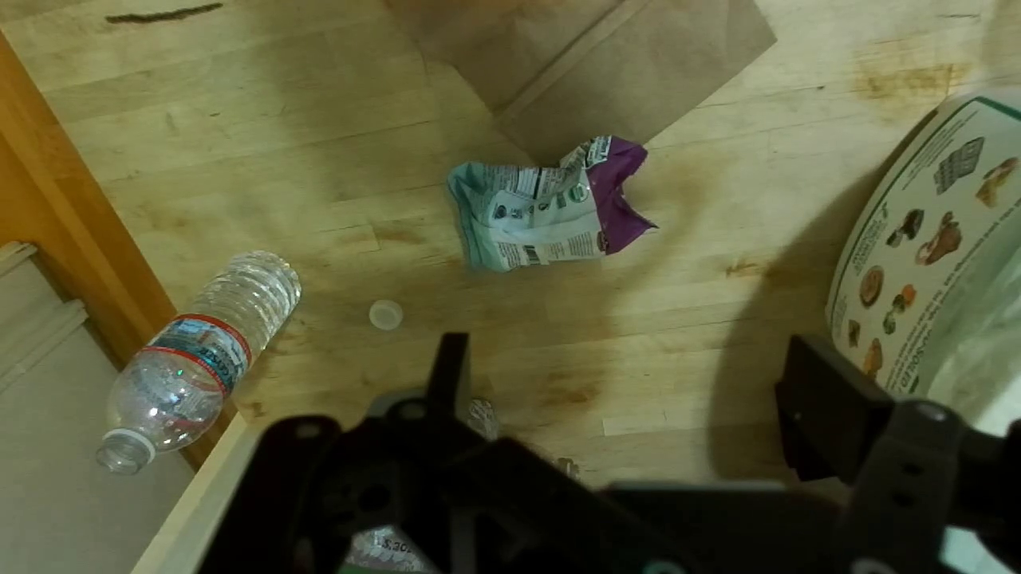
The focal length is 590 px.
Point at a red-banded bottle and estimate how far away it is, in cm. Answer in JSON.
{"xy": [199, 363], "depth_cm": 36.7}
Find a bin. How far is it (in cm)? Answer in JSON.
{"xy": [929, 247], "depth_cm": 33.0}
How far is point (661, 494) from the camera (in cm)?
9.5
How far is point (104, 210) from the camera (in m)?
1.509
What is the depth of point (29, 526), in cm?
145.5
